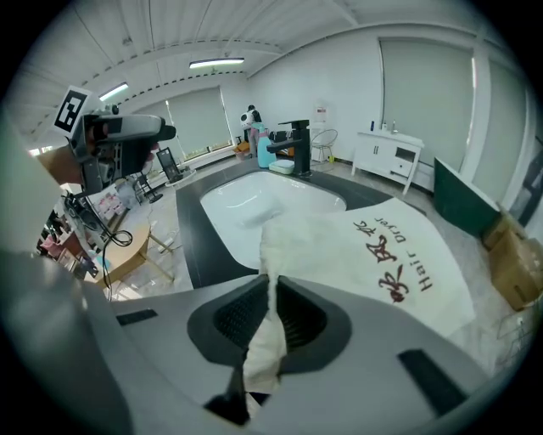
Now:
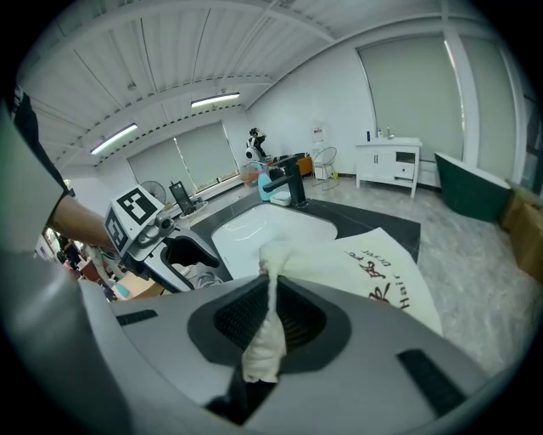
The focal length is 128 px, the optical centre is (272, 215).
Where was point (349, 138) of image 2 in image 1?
[353, 124]
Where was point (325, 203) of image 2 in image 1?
[330, 176]
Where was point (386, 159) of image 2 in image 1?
[386, 152]
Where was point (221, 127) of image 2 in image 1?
[219, 92]
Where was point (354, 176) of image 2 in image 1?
[350, 163]
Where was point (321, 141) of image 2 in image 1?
[323, 122]
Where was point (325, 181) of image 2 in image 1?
[320, 163]
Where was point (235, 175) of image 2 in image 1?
[227, 145]
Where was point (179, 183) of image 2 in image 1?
[167, 150]
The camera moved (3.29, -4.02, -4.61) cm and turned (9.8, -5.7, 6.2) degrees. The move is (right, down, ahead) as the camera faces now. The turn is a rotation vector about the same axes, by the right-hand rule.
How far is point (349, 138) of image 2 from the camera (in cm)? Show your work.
Same point in image 1: (353, 124)
Lens distortion: too large to triangulate
Depth ≈ 205.2 cm
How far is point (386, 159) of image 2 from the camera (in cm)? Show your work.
Same point in image 1: (386, 152)
Lens distortion: too large to triangulate
Depth ≈ 140.4 cm
